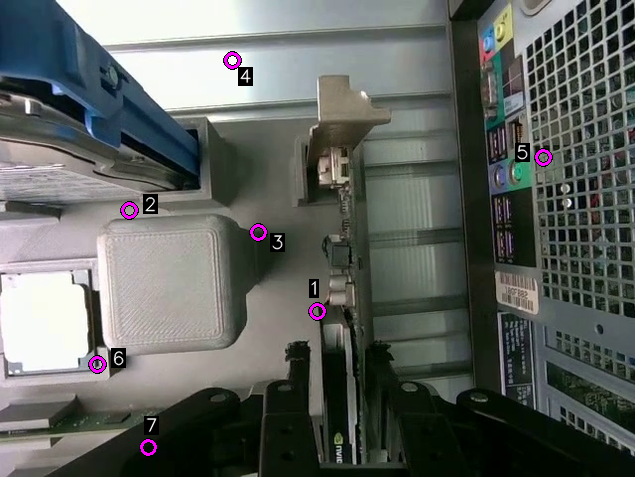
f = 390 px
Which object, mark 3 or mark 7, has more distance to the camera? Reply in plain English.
My answer is mark 3.
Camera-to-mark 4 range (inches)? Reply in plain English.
I'd estimate 9 inches.
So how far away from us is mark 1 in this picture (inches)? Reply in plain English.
Maybe 9 inches.
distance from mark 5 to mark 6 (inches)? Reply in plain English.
It comes to 9 inches.
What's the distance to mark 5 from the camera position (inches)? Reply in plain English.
7 inches.
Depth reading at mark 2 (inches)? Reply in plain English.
The camera is 8 inches from mark 2.
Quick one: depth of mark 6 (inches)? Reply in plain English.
It's about 8 inches away.
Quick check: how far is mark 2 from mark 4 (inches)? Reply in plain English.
The distance is about 4 inches.
